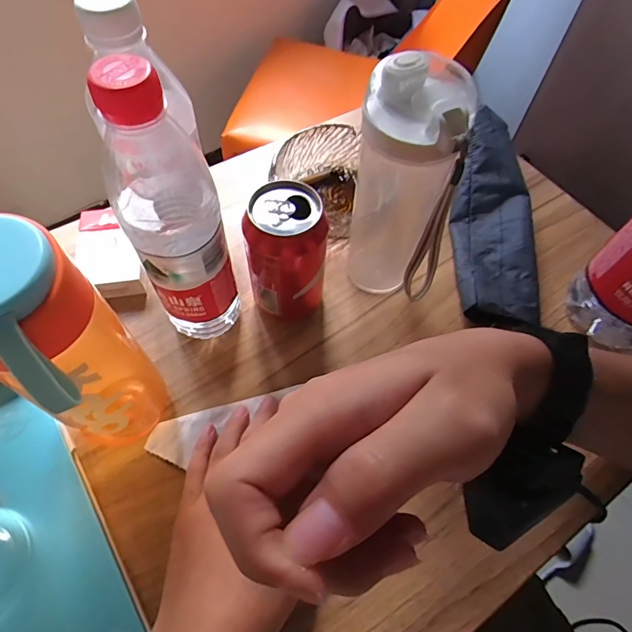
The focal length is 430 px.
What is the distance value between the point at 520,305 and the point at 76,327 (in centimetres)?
35.3

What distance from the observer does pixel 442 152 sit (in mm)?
262

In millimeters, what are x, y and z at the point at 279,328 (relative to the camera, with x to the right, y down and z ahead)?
(-33, 12, 390)

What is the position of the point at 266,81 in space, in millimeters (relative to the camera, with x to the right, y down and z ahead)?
(-119, -565, 1040)

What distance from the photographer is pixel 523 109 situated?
1364 mm

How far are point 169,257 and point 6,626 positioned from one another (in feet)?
0.803

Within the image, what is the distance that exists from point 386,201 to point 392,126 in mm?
141

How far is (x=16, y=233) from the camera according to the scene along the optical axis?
196mm

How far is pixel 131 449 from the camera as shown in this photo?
331 mm

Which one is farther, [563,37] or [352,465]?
[563,37]

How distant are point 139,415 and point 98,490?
0.192 ft

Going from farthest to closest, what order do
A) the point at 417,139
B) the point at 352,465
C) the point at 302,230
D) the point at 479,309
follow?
the point at 479,309 → the point at 302,230 → the point at 417,139 → the point at 352,465

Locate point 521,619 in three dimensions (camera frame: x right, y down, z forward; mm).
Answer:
(233, 344, 490)

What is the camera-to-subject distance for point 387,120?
0.881ft

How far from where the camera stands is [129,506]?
313mm

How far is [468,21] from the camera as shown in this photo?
923 millimetres

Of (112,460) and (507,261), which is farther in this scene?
(507,261)

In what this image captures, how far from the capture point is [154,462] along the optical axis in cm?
32.8

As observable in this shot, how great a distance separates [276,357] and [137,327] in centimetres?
12.8

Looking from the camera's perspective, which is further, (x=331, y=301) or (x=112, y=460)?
(x=331, y=301)

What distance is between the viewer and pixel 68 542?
0.932ft

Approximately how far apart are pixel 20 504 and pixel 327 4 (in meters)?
1.596

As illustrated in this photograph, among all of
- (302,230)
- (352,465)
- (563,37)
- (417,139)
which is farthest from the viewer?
(563,37)
